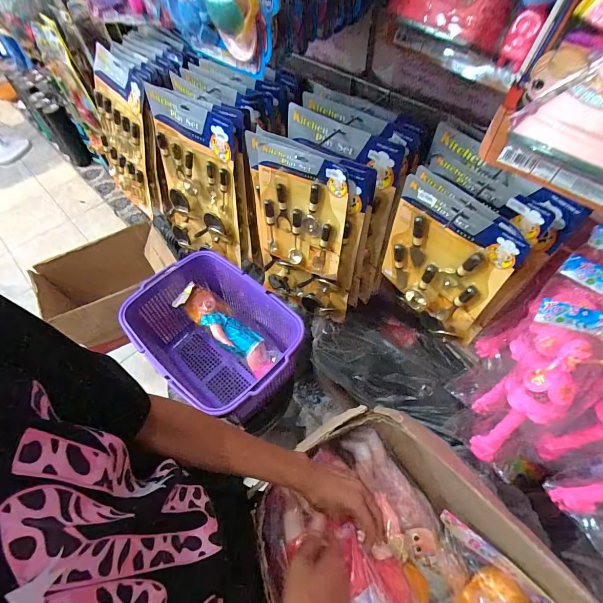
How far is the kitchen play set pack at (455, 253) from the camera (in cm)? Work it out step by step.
Opposite edges: (404, 183), (521, 262)
True span: about 25.7 cm
Span in pixels = sqrt((521 - 404)^2 + (262 - 183)^2) = 141 px
Focal length: about 340 px
Depth = focal length * true span / span in pixels = 340 * 25.7 / 141 = 62.0 cm
